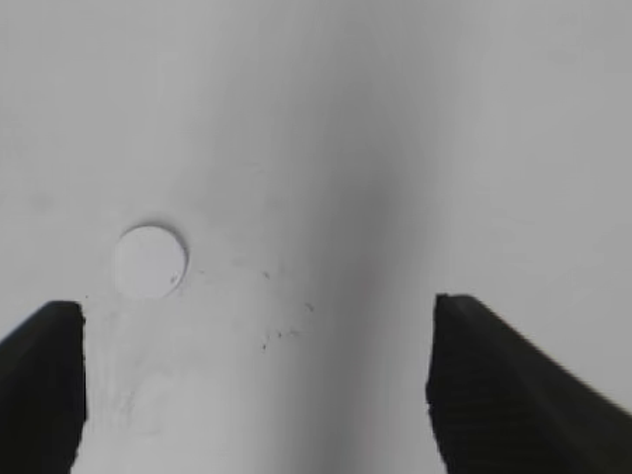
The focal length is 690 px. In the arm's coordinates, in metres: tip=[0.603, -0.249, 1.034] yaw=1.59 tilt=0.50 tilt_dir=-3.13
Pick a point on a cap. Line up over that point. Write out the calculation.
Cap: at (150, 259)
Where the gripper would land: (250, 288)
Gap right in the picture ≈ -0.054 m
Gap up in the picture ≈ 0.016 m
Picture right, in the arm's axes = (cos(yaw), sin(yaw)) = (cos(1.59), sin(1.59)) = (-0.019, 1.000)
Picture up, in the arm's axes = (-sin(yaw), cos(yaw)) = (-1.000, -0.019)
Move = gap right · picture right + gap up · picture up = -0.054 · (-0.019, 1.000) + 0.016 · (-1.000, -0.019) = (-0.015, -0.054) m
Target = tip + move = (0.603, -0.249) + (-0.015, -0.054) = (0.588, -0.303) m
Length of the move = √((-0.015)² + (-0.054)²) = 0.056 m
Lined up before moving (within 0.02 m)? 0.056 ≥ 0.02, so no
